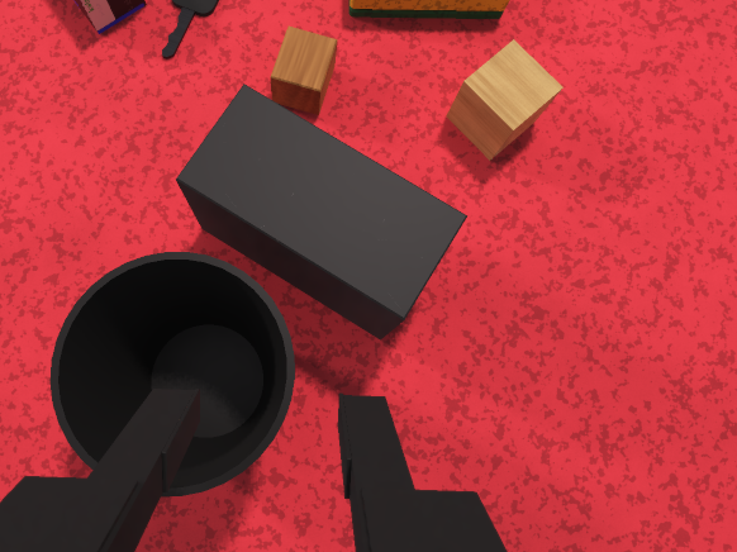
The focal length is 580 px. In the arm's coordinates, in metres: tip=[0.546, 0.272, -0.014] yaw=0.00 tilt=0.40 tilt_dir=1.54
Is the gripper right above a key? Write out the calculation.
Key: pixel (193, 3)
Spot straight below the gripper: (277, 407)
Offset right in the image: about -0.061 m
Offset up in the image: about 0.229 m
Image right, in the arm's axes = (cos(yaw), sin(yaw)) = (cos(0.00), sin(0.00)) = (1.000, 0.000)
Image up, in the arm's axes = (-sin(yaw), cos(yaw)) = (0.000, 1.000)
Move = offset right * image right + offset up * image up = -0.061 * (1.000, 0.000) + 0.229 * (0.000, 1.000) = (-0.061, 0.229) m
New position = tip + move = (0.546, 0.272) + (-0.061, 0.229) = (0.485, 0.501) m
Distance to move = sqrt((-0.061)^2 + 0.229^2) = 0.237 m
Lined up (within 0.02 m)? 0.237 >= 0.02, so no
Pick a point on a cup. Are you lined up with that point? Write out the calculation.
Cup: pixel (176, 347)
Spot straight below the gripper: (277, 407)
Offset right in the image: about -0.056 m
Offset up in the image: about 0.029 m
Image right, in the arm's axes = (cos(yaw), sin(yaw)) = (cos(0.00), sin(0.00)) = (1.000, 0.000)
Image up, in the arm's axes = (-sin(yaw), cos(yaw)) = (0.000, 1.000)
Move = offset right * image right + offset up * image up = -0.056 * (1.000, 0.000) + 0.029 * (0.000, 1.000) = (-0.056, 0.029) m
New position = tip + move = (0.546, 0.272) + (-0.056, 0.029) = (0.490, 0.301) m
Distance to move = sqrt((-0.056)^2 + 0.029^2) = 0.063 m
Lined up (within 0.02 m)? 0.063 >= 0.02, so no
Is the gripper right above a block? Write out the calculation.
Block: pixel (303, 70)
Spot straight below the gripper: (277, 407)
Offset right in the image: about 0.004 m
Offset up in the image: about 0.174 m
Image right, in the arm's axes = (cos(yaw), sin(yaw)) = (cos(0.00), sin(0.00)) = (1.000, 0.000)
Image up, in the arm's axes = (-sin(yaw), cos(yaw)) = (0.000, 1.000)
Move = offset right * image right + offset up * image up = 0.004 * (1.000, 0.000) + 0.174 * (0.000, 1.000) = (0.004, 0.174) m
New position = tip + move = (0.546, 0.272) + (0.004, 0.174) = (0.550, 0.446) m
Distance to move = sqrt(0.004^2 + 0.174^2) = 0.174 m
Lined up (within 0.02 m)? 0.174 >= 0.02, so no
